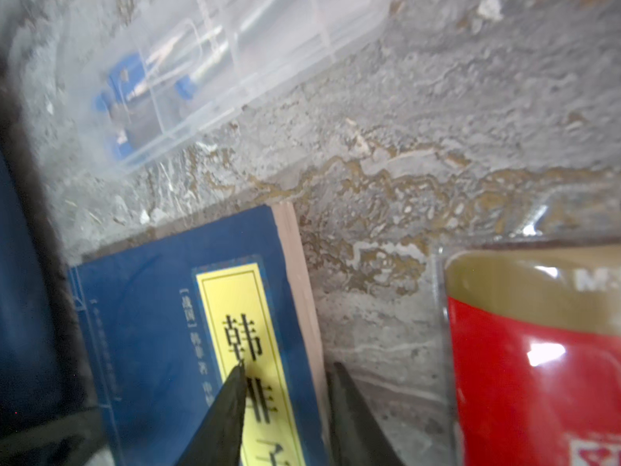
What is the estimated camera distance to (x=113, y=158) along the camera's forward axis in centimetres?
12.0

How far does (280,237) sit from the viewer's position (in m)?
0.083

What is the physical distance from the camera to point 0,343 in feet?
0.373

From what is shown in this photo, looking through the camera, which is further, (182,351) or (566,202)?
(182,351)

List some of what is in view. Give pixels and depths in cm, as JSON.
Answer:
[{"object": "red pack", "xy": [559, 366], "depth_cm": 7.3}]

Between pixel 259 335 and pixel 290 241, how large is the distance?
0.033 m

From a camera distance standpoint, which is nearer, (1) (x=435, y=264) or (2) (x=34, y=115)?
(1) (x=435, y=264)

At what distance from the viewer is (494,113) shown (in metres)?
0.078

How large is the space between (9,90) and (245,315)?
19.5cm

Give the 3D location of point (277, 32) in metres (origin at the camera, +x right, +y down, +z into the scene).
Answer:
(-0.012, -0.066, 0.091)

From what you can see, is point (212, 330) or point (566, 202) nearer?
point (566, 202)

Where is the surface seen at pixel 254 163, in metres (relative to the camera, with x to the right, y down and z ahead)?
(-0.022, -0.025, 0.099)

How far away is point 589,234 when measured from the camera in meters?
0.075

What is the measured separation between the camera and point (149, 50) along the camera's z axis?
0.108 m

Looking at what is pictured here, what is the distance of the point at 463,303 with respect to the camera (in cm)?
8.0

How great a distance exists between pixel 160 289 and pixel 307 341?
64 millimetres

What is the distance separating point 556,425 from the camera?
0.075 meters
